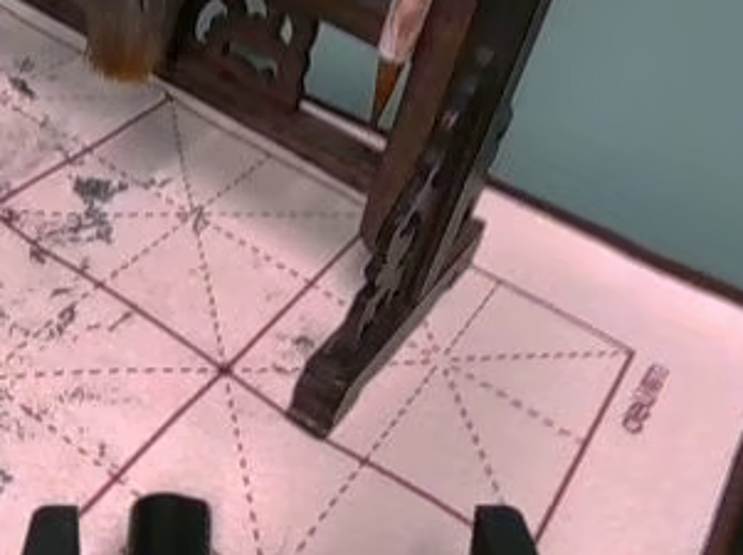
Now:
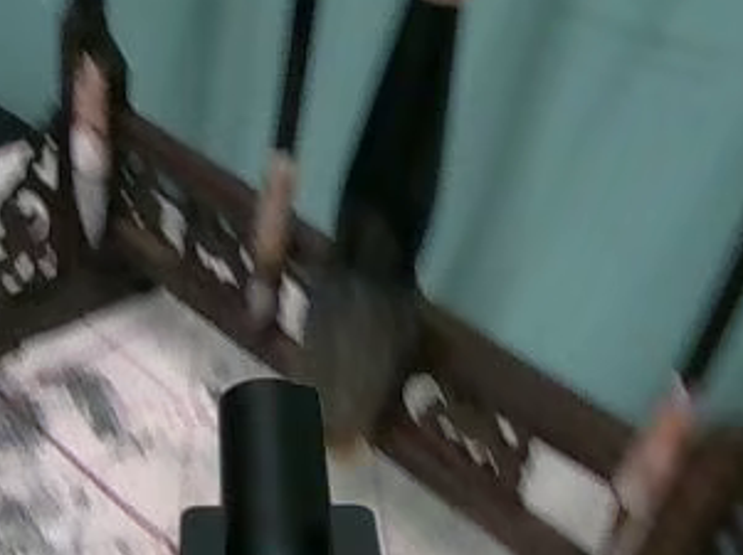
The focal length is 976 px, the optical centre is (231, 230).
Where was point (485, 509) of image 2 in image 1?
[267, 115]
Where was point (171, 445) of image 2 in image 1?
out of view
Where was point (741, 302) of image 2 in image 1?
out of view
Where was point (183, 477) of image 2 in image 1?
out of view
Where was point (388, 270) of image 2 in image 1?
out of view
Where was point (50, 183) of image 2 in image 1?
out of view
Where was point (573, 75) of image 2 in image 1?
out of view
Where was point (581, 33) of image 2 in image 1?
out of view
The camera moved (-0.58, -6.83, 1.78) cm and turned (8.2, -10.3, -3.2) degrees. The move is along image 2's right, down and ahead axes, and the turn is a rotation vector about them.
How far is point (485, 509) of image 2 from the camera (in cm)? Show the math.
In image 1: (267, 115)
Lens distortion: small
Without the rotation = (267, 115) rotated by (-8.2, 10.3, 3.2) degrees = (448, 262)
Parallax in y = 262 - 509 = -247 px
Pixels from centre = 262 - 230 = 32 px
Depth = (focal length × move down - pixels from centre × move ahead) / parallax = (976 × (-6.83) - 32 × 1.78) / (-247) = (-6666.08 - 56.96) / (-247) = -6723.04 / (-247) = 27.2 cm
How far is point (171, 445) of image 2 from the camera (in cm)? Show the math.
In image 1: out of view, so can't triangulate
Estimated depth ≈ 35.2 cm
